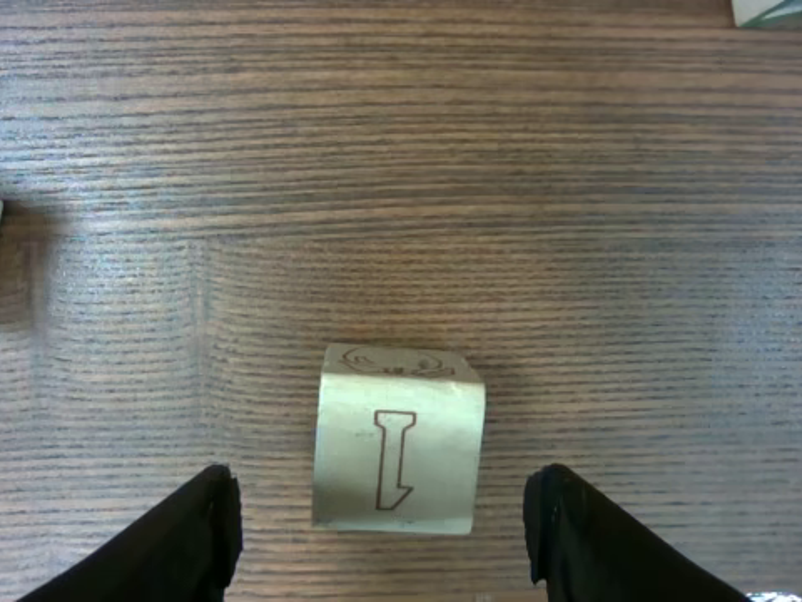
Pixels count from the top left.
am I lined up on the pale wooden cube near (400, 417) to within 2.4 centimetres yep
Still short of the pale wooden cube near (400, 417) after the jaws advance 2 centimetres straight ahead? nope
